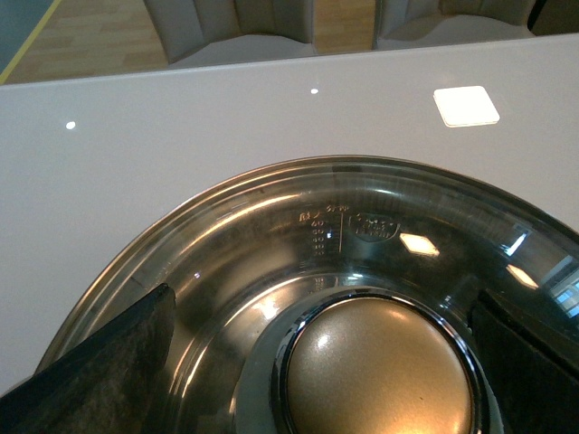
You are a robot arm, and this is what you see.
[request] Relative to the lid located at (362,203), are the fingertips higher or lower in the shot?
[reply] lower
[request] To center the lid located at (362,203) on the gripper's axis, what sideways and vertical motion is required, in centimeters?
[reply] right 3.2 centimeters and down 2.0 centimeters
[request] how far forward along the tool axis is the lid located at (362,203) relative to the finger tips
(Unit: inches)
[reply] 3.9 inches
